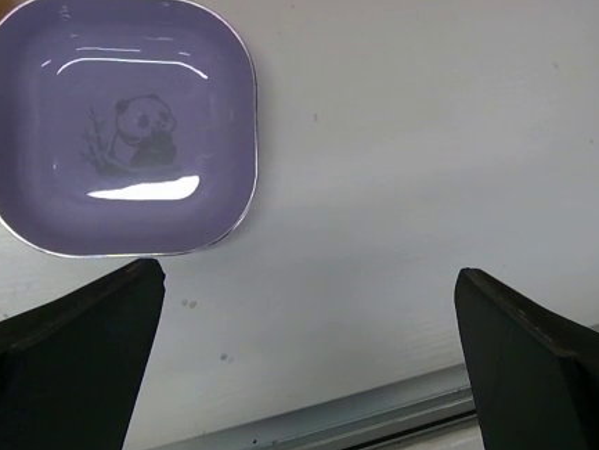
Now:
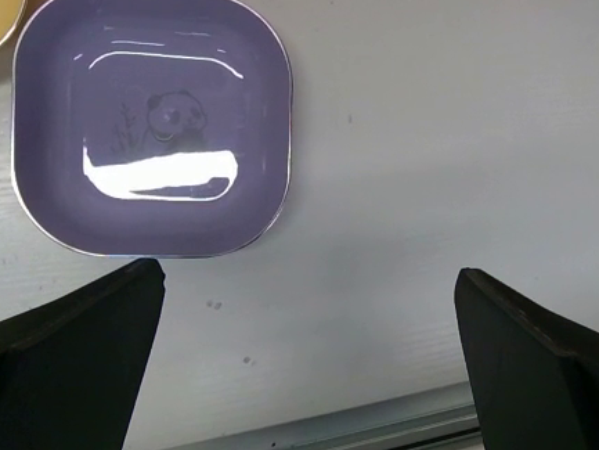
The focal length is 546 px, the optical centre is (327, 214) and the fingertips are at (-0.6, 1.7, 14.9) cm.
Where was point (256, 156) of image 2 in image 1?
[224, 155]
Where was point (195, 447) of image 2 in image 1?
[177, 447]
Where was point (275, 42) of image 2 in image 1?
[238, 43]
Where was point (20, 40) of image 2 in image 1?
out of view
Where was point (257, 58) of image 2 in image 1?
[221, 60]
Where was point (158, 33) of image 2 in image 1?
[123, 39]
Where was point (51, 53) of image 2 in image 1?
[18, 61]
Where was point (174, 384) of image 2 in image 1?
[154, 384]
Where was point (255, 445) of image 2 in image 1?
[236, 442]
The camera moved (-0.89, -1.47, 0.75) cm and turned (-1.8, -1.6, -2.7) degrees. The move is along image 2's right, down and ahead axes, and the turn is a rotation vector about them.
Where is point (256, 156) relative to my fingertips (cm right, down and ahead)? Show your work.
Same point in image 1: (224, 155)
Lens distortion: small
Corrected for the turn = (224, 155) rotated by (1.8, 1.6, 2.7) degrees = (243, 133)
Disparity in y = 133 - 156 = -23 px
Pixels from centre = 133 - 214 = -81 px
Depth = (focal length × move down - pixels from centre × move ahead) / disparity = (546 × (-1.47) - (-81) × 0.75) / (-23) = (-802.62 - (-60.75)) / (-23) = -741.87 / (-23) = 32.3 cm
Right of the camera = (x - centre x) × depth / focal length = (256 - 327) × 32.3 / 546 = -4.2 cm
Down from the camera = (y - centre y) × depth / focal length = (156 - 214) × 32.3 / 546 = -3.4 cm
From the fingertips = (right, down, depth) - fingertips = (-4.2, -3.4, 32.3) - (-0.6, 1.7, 14.9) = (-3.6, -5.1, 17.4) cm
Would the fingertips close on that exact spot? no
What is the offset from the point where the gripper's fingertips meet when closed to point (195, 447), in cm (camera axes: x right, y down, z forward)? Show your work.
Same point in image 1: (177, 447)
Lens distortion: small
Corrected for the turn = (177, 447) rotated by (1.8, 1.6, 2.7) degrees = (185, 419)
Disparity in y = 419 - 447 = -28 px
Pixels from centre = 419 - 214 = 205 px
Depth = (focal length × move down - pixels from centre × move ahead) / disparity = (546 × (-1.47) - 205 × 0.75) / (-28) = (-802.62 - 153.75) / (-28) = -956.37 / (-28) = 34.2 cm
Right of the camera ≈ -8.4 cm
Down from the camera ≈ 14.8 cm
From the fingertips = (right, down, depth) - fingertips = (-8.4, 14.8, 34.2) - (-0.6, 1.7, 14.9) = (-7.8, 13.1, 19.3) cm
Would the fingertips close on that exact spot? no
